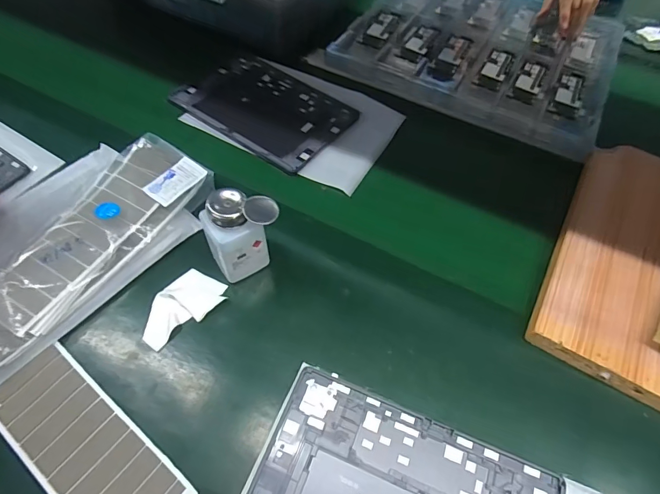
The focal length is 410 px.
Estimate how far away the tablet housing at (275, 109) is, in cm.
63.2
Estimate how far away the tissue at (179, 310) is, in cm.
43.9
